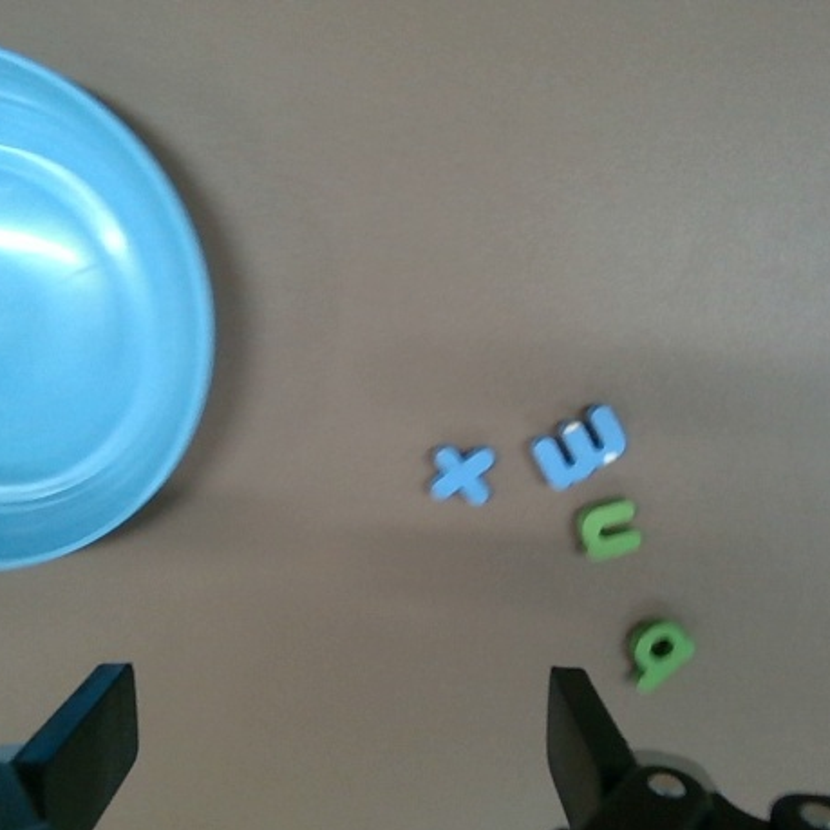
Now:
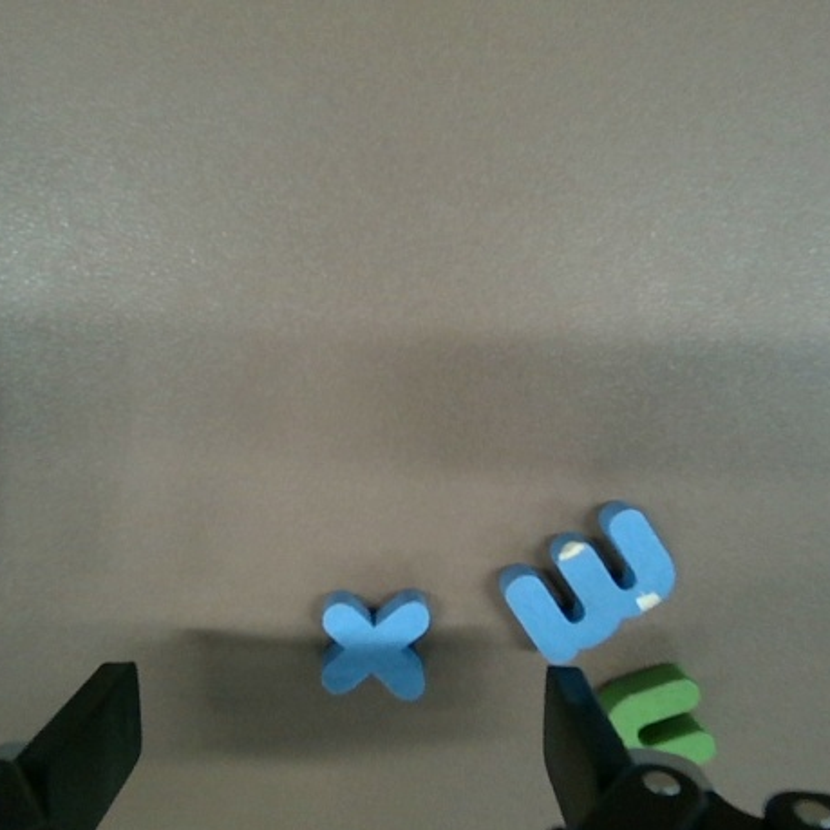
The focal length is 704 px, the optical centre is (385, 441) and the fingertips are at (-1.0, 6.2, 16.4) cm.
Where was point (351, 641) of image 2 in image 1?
[449, 470]
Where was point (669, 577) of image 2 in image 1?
[622, 444]
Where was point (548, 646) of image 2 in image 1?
[554, 480]
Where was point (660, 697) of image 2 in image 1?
[612, 510]
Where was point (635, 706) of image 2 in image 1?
[598, 514]
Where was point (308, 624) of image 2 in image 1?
[426, 461]
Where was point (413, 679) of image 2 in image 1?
[482, 492]
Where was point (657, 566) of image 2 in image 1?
[616, 438]
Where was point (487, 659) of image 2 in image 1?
[521, 487]
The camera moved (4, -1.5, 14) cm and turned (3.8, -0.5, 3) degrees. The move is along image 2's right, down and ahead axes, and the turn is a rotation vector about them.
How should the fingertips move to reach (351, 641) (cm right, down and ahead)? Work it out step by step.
Same point in image 1: (449, 470)
Lens distortion: small
With the camera's turn undone = (449, 470) rotated by (-3.8, 0.5, -3) degrees = (458, 513)
Shift in y = 513 - 641 = -128 px
Pixels from centre = 513 - 441 = 72 px
Depth = (focal length · move down - pixels from centre · move ahead) / shift = (704 · (-1.5) - 72 · 14) / (-128) = (-1056 - 1008) / (-128) = -2064 / (-128) = 16.1 cm
Right of the camera = (x - centre x) · depth / focal length = (351 - 385) · 16.1 / 704 = -0.8 cm
Down from the camera = (y - centre y) · depth / focal length = (641 - 441) · 16.1 / 704 = 4.6 cm
From the fingertips = (right, down, depth) - fingertips = (-0.8, 4.6, 16.1) - (-1.0, 6.2, 16.4) = (0.2, -1.6, -0.3) cm
Between the fingers? maybe
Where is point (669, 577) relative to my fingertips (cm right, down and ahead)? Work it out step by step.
Same point in image 1: (622, 444)
Lens distortion: small
With the camera's turn undone = (622, 444) rotated by (-3.8, 0.5, -3) degrees = (630, 478)
Shift in y = 478 - 577 = -99 px
Pixels from centre = 478 - 441 = 37 px
Depth = (focal length · move down - pixels from centre · move ahead) / shift = (704 · (-1.5) - 37 · 14) / (-99) = (-1056 - 518) / (-99) = -1574 / (-99) = 15.9 cm
Right of the camera = (x - centre x) · depth / focal length = (669 - 385) · 15.9 / 704 = 6.4 cm
Down from the camera = (y - centre y) · depth / focal length = (577 - 441) · 15.9 / 704 = 3.1 cm
From the fingertips = (right, down, depth) - fingertips = (6.4, 3.1, 15.9) - (-1.0, 6.2, 16.4) = (7.4, -3.1, -0.5) cm
Between the fingers? no
